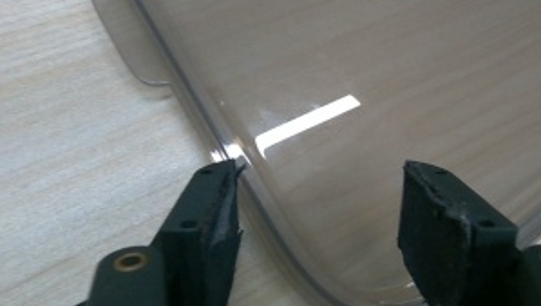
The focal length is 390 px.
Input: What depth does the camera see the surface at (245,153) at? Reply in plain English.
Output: The camera sees the surface at (245,153) at a depth of 11.7 cm.
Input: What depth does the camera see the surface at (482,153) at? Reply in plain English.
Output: The camera sees the surface at (482,153) at a depth of 13.4 cm.
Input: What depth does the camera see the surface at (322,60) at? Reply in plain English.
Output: The camera sees the surface at (322,60) at a depth of 13.4 cm.
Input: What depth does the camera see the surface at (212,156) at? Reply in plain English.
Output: The camera sees the surface at (212,156) at a depth of 11.5 cm.
